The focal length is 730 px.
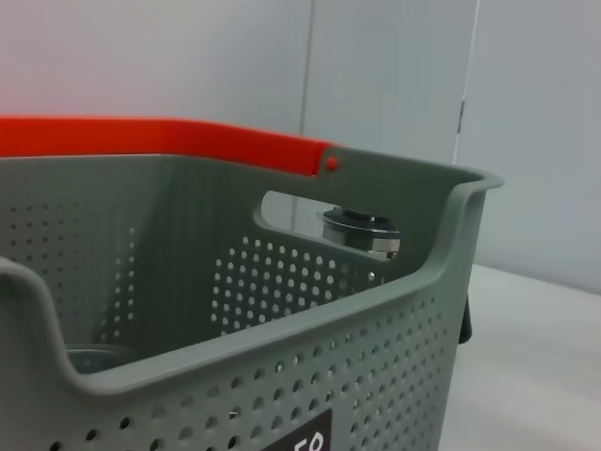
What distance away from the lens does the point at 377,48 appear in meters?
0.734

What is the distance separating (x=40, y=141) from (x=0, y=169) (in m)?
0.031

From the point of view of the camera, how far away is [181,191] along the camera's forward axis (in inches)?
19.97

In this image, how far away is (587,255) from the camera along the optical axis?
889 millimetres

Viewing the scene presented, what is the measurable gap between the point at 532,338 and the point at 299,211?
10.16 inches

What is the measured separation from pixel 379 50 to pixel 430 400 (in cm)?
46.3

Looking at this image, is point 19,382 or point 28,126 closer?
point 19,382

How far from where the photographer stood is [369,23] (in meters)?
0.711

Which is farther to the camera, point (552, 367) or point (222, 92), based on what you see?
point (552, 367)

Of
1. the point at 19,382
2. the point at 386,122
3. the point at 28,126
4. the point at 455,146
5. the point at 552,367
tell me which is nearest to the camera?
the point at 19,382

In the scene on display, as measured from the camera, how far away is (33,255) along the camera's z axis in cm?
44.5

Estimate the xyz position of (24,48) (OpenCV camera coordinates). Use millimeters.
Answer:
(-160, -103, 432)

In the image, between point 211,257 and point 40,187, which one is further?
point 211,257

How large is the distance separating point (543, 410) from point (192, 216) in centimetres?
30.1

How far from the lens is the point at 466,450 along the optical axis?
0.487 meters

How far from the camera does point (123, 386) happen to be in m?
0.186

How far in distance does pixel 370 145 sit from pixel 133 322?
352mm

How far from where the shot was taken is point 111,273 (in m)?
0.489

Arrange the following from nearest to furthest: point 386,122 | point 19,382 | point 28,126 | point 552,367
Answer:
1. point 19,382
2. point 28,126
3. point 552,367
4. point 386,122

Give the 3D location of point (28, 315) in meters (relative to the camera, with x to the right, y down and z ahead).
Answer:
(-0.060, 0.020, 0.164)

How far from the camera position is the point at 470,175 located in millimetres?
382

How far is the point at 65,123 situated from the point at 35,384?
30.6 centimetres

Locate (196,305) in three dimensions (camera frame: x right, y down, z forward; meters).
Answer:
(-0.072, 0.056, 0.511)
